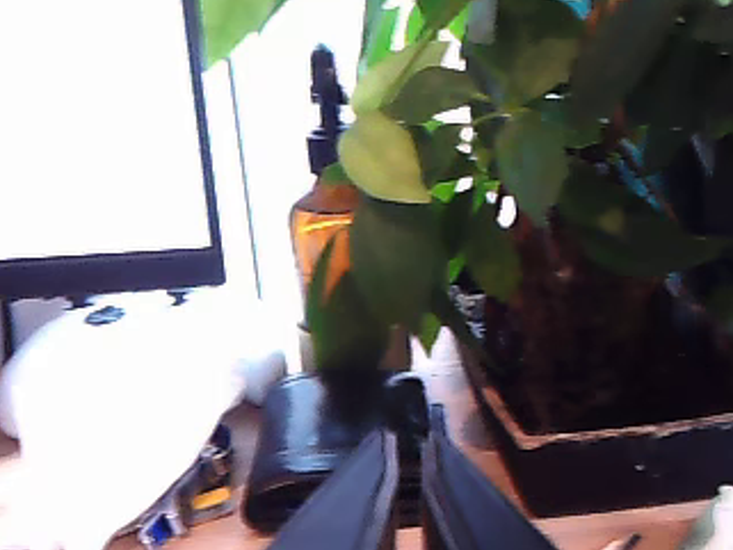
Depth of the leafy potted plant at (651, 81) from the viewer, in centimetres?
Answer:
39.0 cm
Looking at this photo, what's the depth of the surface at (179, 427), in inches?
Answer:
19.2 in
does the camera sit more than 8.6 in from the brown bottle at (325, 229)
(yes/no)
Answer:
yes
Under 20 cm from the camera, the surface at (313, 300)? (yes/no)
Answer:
no
